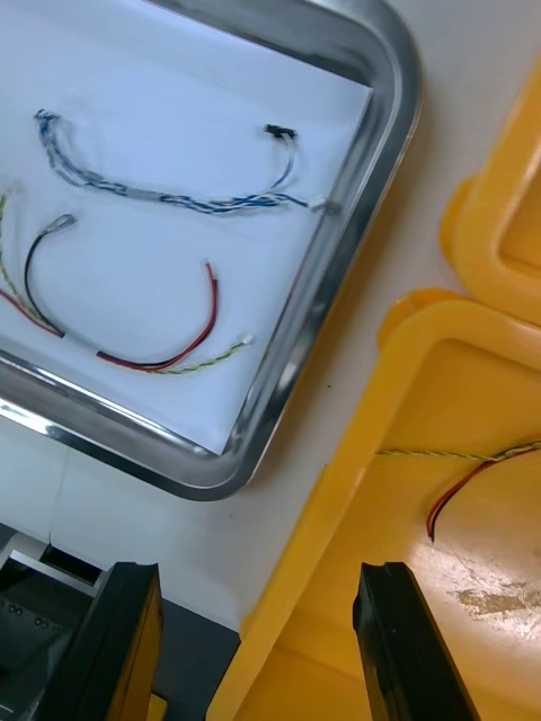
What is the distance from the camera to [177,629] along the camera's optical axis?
1.141 feet

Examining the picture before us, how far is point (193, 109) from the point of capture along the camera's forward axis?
21.9 cm

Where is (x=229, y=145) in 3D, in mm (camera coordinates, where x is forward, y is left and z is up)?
(221, 16, 107)

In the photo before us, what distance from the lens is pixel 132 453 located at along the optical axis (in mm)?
264

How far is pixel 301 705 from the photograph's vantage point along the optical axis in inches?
11.68

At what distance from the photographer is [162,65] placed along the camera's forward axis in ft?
0.705

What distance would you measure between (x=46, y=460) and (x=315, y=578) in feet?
0.673

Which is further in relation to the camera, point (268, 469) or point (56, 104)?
point (268, 469)

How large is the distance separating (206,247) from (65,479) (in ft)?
0.658

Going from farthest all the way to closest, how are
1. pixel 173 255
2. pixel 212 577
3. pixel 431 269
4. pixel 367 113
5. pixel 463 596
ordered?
pixel 212 577, pixel 463 596, pixel 173 255, pixel 431 269, pixel 367 113

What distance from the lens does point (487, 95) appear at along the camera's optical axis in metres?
0.197

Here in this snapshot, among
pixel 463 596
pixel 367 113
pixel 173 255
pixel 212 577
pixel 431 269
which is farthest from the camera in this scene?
pixel 212 577

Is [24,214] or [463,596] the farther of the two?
[463,596]

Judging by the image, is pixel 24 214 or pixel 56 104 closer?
pixel 56 104

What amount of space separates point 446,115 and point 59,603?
624mm

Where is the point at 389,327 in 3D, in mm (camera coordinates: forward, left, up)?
(231, -67, 17)

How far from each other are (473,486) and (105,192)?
0.265 meters

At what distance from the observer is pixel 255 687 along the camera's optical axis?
11.71 inches

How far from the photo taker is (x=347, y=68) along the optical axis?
0.197m

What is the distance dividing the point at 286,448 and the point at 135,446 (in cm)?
9.2

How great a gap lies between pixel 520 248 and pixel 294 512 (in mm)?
200

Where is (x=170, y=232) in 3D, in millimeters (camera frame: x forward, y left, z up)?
(241, 49, 69)

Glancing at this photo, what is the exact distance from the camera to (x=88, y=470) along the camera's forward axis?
0.312 m
